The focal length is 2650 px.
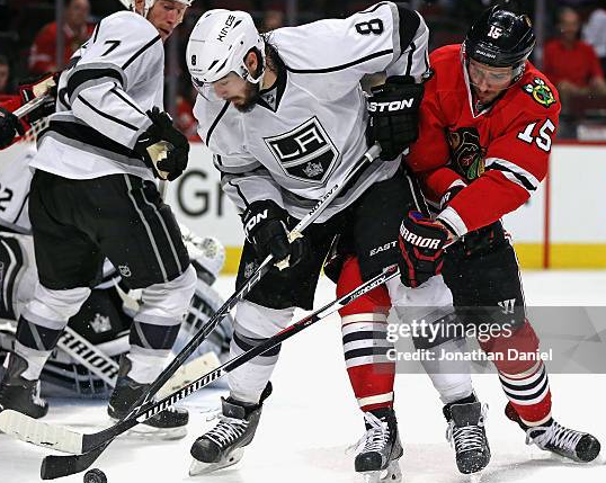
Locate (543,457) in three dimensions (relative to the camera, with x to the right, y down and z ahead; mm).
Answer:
(614, 552, 6762)

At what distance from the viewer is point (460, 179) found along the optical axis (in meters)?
6.52

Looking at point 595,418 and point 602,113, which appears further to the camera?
point 602,113

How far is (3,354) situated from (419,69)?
225 centimetres

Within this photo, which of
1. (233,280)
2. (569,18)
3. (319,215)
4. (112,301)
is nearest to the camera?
(319,215)

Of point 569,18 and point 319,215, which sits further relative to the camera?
point 569,18

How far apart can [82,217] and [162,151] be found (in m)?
0.45

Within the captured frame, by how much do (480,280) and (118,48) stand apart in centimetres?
113

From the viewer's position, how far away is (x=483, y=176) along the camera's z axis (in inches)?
244

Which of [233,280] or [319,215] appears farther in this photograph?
[233,280]

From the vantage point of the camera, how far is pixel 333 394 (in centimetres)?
841

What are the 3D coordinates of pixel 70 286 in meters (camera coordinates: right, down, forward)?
(-0.64, 0.12, 7.34)

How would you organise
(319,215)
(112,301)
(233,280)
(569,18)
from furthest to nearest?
(569,18)
(233,280)
(112,301)
(319,215)

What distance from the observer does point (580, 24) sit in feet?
56.1

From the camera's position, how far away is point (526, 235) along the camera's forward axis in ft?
47.4

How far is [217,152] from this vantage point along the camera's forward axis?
21.7 feet

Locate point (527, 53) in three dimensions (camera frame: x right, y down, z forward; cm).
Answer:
(52, -44, 618)

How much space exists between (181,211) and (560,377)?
17.1 ft

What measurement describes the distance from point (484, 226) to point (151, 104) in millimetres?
1161

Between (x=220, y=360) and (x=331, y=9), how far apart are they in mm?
6996

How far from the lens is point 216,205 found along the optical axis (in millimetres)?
13650

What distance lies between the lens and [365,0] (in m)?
15.8

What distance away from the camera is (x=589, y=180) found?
47.1 feet
